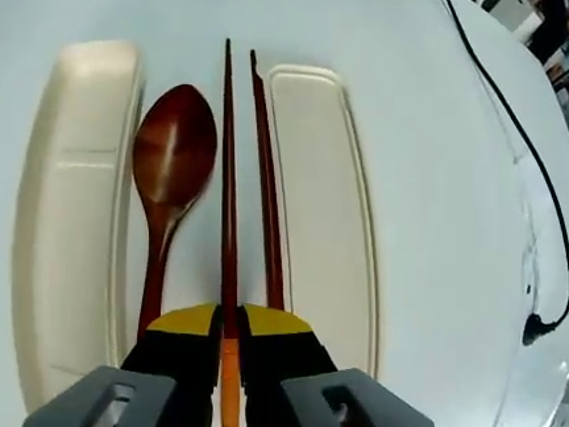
Say how far point x=414, y=7 is from the brown wooden spoon near x=169, y=174. I need it in cm. 32.1
Which is nearest the camera out of the brown wooden spoon near x=169, y=174 and point x=219, y=144? brown wooden spoon near x=169, y=174
Which one is less deep in the scene, point x=382, y=121 or point x=269, y=299? point x=269, y=299
What's the depth of point x=36, y=98 in this frame? I need it in cm. 10.6
Looking at this photo, what's the depth of point x=414, y=7? I need it in cm. 22.9
In this image, is point x=167, y=78 over 6 centimeters away from the camera? (Y/N) Y.
